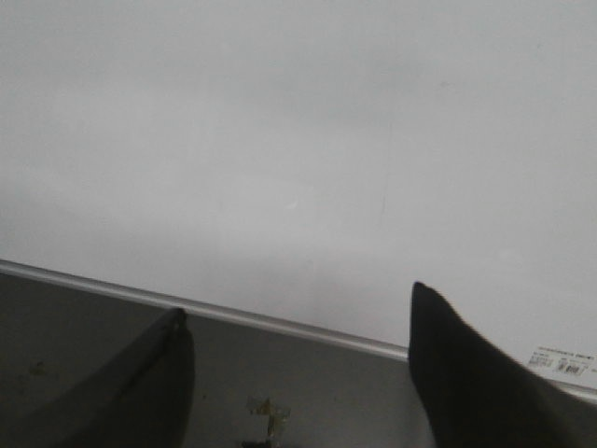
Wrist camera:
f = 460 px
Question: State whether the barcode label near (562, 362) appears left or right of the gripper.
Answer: Pretty sure it's right.

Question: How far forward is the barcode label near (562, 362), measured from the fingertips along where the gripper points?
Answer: The barcode label near (562, 362): 23.5 cm.

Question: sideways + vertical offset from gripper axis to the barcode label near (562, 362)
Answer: You'd move 22.6 cm to the right and 19.1 cm down.

